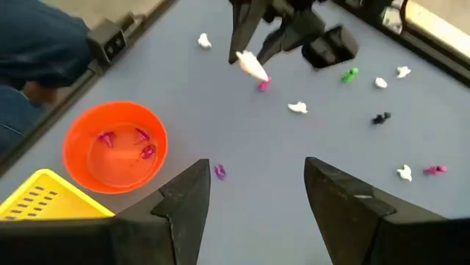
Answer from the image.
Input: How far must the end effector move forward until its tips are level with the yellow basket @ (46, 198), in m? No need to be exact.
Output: 0.13 metres.
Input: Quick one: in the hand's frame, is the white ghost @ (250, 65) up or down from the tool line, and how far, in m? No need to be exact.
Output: 0.04 metres up.
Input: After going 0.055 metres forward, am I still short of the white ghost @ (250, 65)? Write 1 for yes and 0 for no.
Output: 1
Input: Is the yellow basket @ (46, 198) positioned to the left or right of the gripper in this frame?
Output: Left.
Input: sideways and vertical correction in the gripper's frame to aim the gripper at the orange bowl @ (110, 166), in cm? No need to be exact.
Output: 18 centimetres left, then 10 centimetres down.
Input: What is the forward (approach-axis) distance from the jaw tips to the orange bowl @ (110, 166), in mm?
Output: 187 millimetres.
